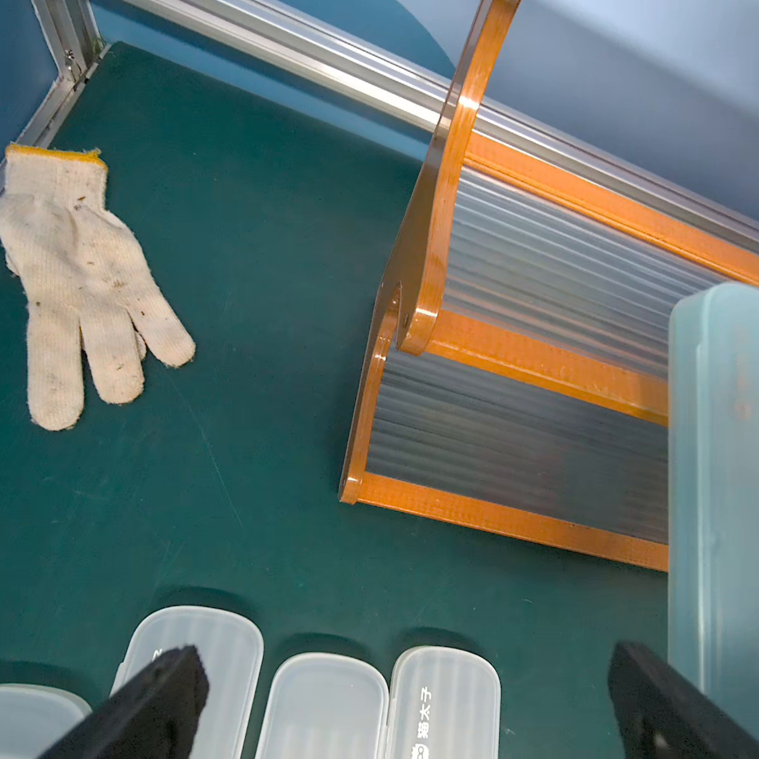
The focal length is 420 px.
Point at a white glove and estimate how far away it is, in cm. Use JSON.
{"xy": [75, 257], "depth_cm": 30.4}
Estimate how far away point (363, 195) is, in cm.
41.2
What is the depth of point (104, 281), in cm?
30.6
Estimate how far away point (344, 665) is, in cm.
26.7
